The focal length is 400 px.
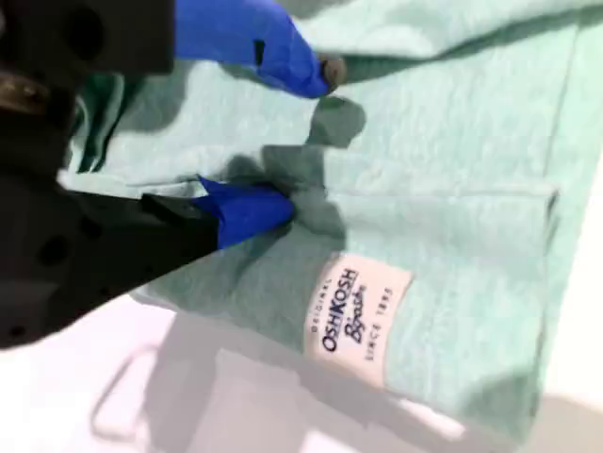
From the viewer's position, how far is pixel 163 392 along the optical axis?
0.12m

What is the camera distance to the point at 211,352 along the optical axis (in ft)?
0.37

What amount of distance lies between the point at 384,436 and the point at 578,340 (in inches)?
1.72

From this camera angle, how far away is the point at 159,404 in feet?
0.38

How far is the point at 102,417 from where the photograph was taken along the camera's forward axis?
12.4 centimetres

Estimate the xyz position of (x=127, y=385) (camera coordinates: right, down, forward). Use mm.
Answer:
(-57, 54, 123)

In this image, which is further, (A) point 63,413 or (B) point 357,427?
(A) point 63,413

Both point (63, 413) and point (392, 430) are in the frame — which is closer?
point (392, 430)

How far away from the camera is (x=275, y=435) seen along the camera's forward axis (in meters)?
0.10

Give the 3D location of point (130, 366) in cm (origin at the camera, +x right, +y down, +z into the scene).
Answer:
(-5.7, 4.9, 12.4)

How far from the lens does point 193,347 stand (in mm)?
116

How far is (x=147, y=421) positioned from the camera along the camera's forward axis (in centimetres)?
11.6

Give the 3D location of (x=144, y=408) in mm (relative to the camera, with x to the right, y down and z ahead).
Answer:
(-50, 59, 118)

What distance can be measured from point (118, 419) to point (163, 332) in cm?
3.0

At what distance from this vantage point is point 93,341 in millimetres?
134

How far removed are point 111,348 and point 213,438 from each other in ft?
0.16

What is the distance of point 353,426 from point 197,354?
49mm

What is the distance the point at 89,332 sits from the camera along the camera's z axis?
0.445 feet

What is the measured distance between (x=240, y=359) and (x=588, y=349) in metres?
0.08
